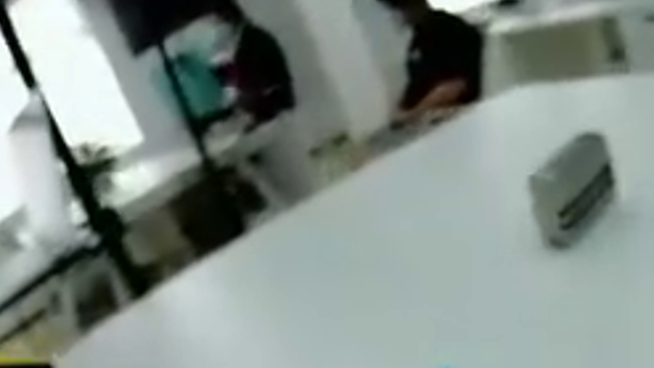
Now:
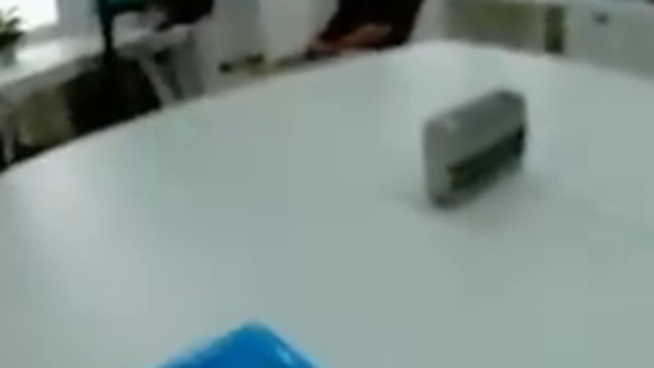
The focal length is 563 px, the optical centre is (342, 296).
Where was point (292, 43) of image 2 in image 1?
[374, 118]
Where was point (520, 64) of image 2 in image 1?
[592, 93]
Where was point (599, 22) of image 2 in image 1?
[651, 21]
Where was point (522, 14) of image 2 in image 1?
[579, 35]
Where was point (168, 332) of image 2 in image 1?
out of view
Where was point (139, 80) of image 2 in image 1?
[239, 184]
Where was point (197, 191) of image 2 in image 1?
[343, 279]
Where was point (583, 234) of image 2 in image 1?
out of view
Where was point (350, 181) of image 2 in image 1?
[475, 242]
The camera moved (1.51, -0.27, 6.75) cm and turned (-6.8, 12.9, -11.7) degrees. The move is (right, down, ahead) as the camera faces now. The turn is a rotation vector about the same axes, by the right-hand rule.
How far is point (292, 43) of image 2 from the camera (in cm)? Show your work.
Match in image 1: (374, 118)
Lens distortion: too large to triangulate
Estimated depth ~ 378.4 cm
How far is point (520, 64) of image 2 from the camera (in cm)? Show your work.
Match in image 1: (592, 93)
Lens distortion: too large to triangulate
Estimated depth ~ 87.8 cm
